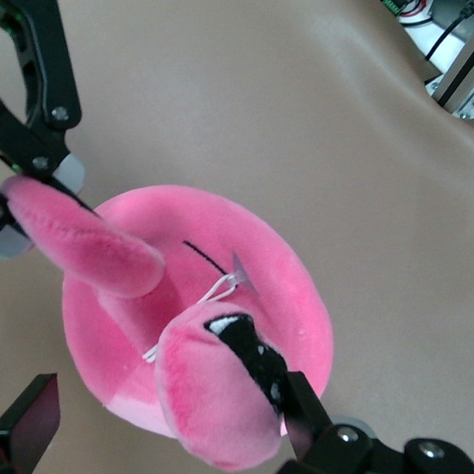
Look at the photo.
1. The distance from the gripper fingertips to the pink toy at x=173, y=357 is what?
about 2.7 cm
